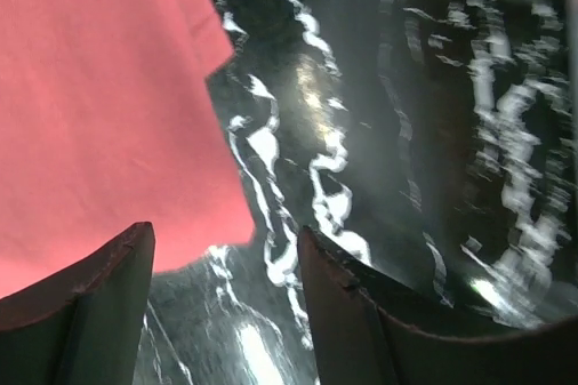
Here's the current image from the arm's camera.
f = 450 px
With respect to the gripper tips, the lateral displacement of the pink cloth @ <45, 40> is 0.065 m to the left.
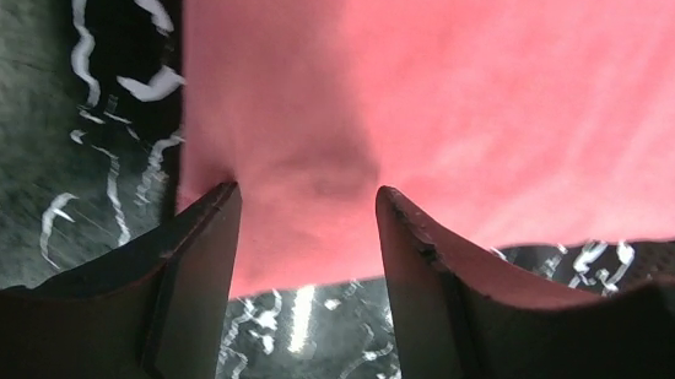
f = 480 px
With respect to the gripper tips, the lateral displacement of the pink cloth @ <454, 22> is 0.043 m to the right.
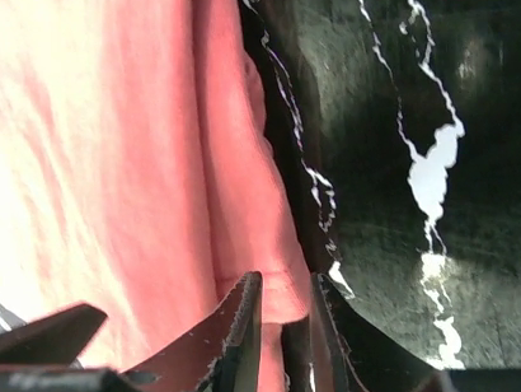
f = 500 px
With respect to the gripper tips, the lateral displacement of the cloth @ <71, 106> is 0.075 m to the left.
